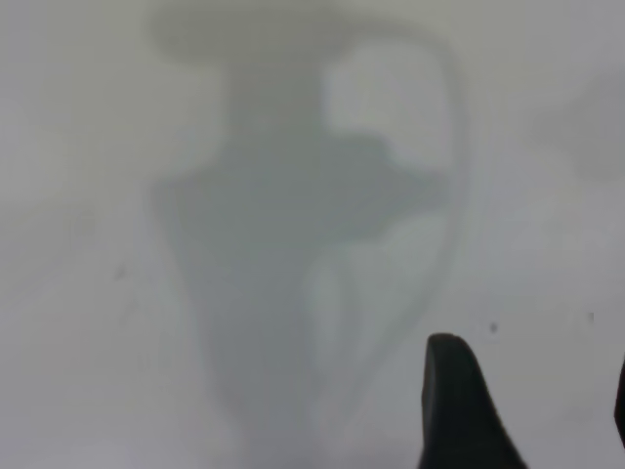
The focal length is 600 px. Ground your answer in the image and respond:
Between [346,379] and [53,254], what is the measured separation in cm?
18.2

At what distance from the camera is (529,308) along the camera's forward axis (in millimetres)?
355

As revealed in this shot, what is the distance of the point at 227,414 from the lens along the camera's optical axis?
1.192ft

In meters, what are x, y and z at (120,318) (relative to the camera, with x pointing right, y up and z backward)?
(-0.114, -0.044, -0.344)

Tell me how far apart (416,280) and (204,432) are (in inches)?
6.21

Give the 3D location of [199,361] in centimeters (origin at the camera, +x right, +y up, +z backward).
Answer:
(-7.0, -7.0, -35.3)

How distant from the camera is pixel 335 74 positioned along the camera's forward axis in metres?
0.313

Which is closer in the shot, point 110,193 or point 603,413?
point 110,193

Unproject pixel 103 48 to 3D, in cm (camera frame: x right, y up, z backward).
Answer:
(-10.9, 9.7, -30.4)

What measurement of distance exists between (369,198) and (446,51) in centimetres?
8.7

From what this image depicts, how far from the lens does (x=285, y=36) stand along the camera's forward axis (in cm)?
30.7

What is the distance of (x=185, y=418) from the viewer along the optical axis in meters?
0.363

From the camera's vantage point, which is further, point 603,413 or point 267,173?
point 603,413

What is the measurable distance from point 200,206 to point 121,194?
42mm

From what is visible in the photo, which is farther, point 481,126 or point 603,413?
point 603,413

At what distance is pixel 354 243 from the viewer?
1.112 feet

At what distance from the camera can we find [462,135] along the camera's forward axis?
1.067 feet

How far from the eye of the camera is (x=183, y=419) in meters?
0.363

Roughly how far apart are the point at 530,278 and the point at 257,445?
192mm

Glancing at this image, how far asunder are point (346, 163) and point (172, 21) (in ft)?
0.373

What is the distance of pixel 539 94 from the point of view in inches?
12.66
